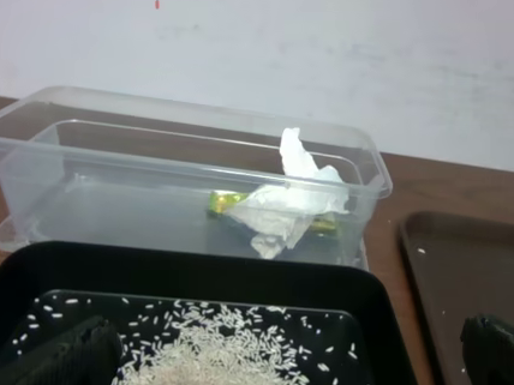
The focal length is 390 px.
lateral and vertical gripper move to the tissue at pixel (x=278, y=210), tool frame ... left by 0.01 m, down by 0.07 m
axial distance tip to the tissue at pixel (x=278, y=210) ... 0.20 m
